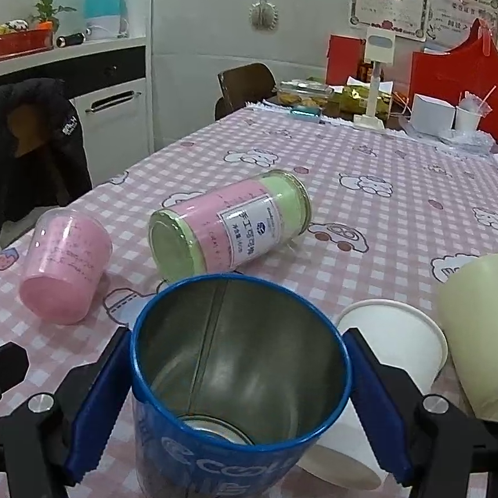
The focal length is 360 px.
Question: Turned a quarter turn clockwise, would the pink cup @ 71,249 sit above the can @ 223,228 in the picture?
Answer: yes

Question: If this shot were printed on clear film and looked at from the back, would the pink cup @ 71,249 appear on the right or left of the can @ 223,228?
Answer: right

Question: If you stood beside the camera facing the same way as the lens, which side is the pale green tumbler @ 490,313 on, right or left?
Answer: right

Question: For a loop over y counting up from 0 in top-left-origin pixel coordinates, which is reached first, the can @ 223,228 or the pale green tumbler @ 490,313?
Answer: the can

